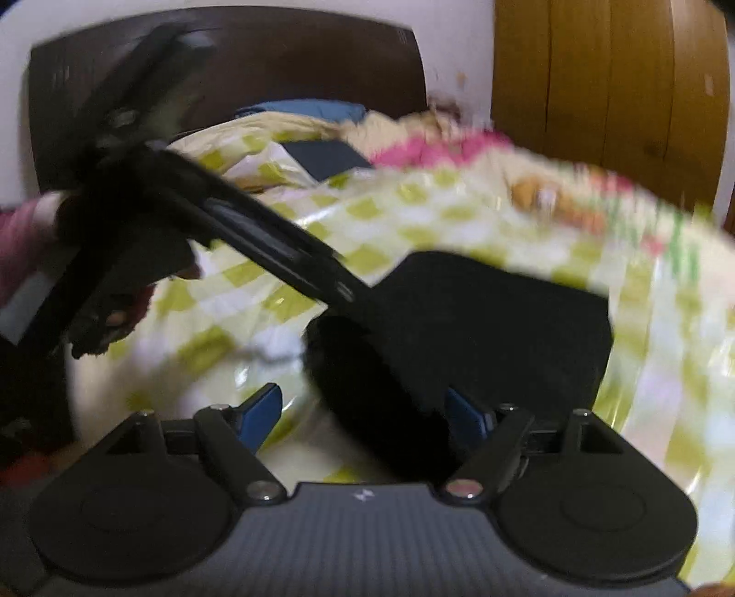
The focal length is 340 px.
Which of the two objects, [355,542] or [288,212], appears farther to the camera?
[288,212]

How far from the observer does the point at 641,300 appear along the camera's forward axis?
39.6 cm

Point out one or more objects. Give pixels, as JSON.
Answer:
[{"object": "pants", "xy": [482, 321]}]

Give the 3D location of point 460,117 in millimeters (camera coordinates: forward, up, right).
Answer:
(1413, 918, 473)

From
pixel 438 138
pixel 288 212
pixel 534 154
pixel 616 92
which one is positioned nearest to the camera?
pixel 288 212

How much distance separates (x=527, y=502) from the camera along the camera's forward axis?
49mm

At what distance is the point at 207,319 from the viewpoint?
34.5cm

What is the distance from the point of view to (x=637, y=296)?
406mm

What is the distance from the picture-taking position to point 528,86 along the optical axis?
5.581 ft

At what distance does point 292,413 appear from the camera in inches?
10.16

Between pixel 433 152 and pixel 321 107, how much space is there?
1.138 feet

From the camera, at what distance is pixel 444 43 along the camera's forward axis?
146.1 cm

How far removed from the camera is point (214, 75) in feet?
2.44

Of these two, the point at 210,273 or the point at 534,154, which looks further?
the point at 534,154

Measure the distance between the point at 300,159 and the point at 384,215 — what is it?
311 mm

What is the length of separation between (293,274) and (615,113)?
229.5 centimetres

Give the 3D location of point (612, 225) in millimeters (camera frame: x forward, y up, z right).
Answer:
(638, 200, 596)

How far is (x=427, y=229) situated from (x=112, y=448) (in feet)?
1.72
